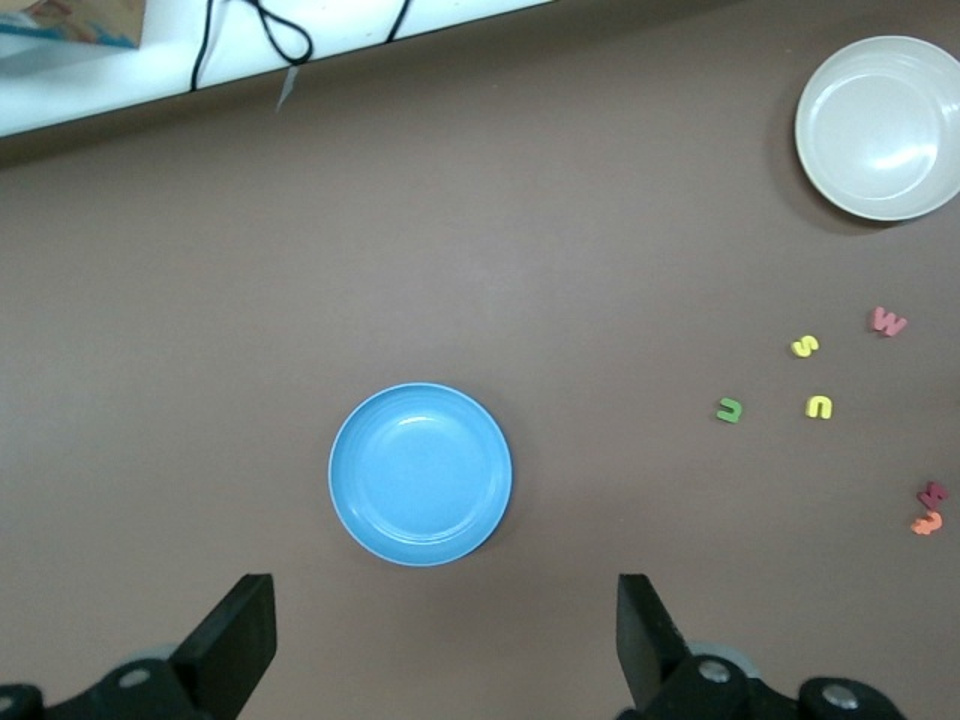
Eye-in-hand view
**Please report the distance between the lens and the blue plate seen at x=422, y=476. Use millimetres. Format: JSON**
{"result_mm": 640}

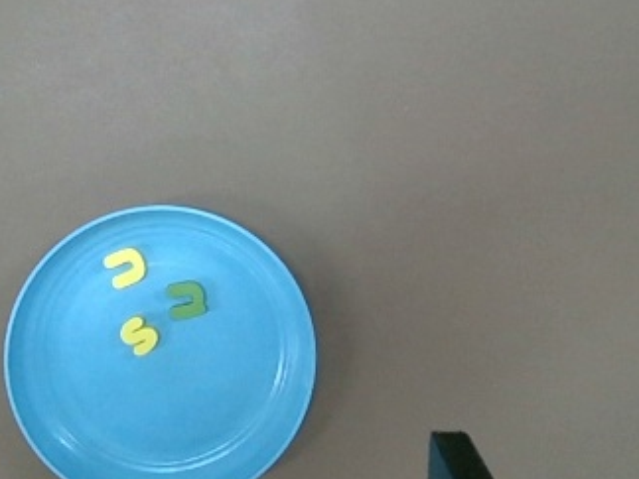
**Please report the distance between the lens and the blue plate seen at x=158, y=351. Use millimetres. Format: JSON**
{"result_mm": 501}

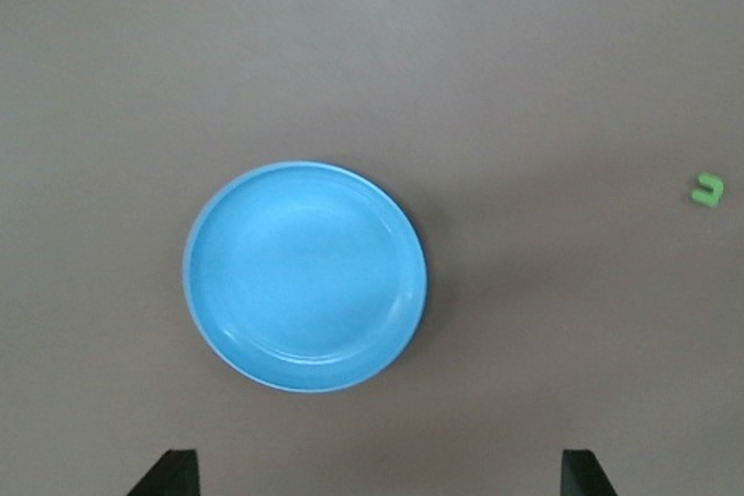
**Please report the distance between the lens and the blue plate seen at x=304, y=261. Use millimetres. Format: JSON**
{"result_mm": 523}

